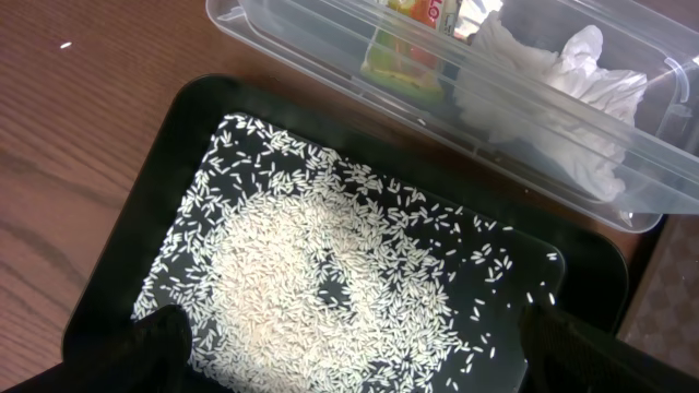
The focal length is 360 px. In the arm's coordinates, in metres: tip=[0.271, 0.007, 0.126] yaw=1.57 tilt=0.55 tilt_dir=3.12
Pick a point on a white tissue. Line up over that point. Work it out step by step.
White tissue: pixel (607, 88)
Going straight down, the gripper lands at: (346, 268)
Offset right in the picture ≈ 0.149 m
Offset up in the picture ≈ 0.106 m
Picture right, in the arm's axes = (cos(yaw), sin(yaw)) = (cos(1.57), sin(1.57)) = (0.001, 1.000)
Picture up, in the arm's axes = (-sin(yaw), cos(yaw)) = (-1.000, 0.001)
Move = offset right × picture right + offset up × picture up = 0.149 × (0.001, 1.000) + 0.106 × (-1.000, 0.001) = (-0.106, 0.149) m
Goal = tip + move = (0.271, 0.007) + (-0.106, 0.149) = (0.165, 0.156) m
Length of the move = √((-0.106)² + 0.149²) = 0.183 m
Already lined up (within 0.02 m)? 0.183 ≥ 0.02, so no
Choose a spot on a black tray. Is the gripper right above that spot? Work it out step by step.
Black tray: pixel (214, 97)
Going straight down, the gripper lands at: (346, 268)
Offset right in the picture ≈ -0.082 m
Offset up in the picture ≈ 0.105 m
Picture right, in the arm's axes = (cos(yaw), sin(yaw)) = (cos(1.57), sin(1.57)) = (0.001, 1.000)
Picture up, in the arm's axes = (-sin(yaw), cos(yaw)) = (-1.000, 0.001)
Move = offset right × picture right + offset up × picture up = -0.082 × (0.001, 1.000) + 0.105 × (-1.000, 0.001) = (-0.105, -0.082) m
Goal = tip + move = (0.271, 0.007) + (-0.105, -0.082) = (0.166, -0.075) m
Length of the move = √((-0.105)² + (-0.082)²) = 0.133 m
Lined up (within 0.02 m)? 0.133 ≥ 0.02, so no
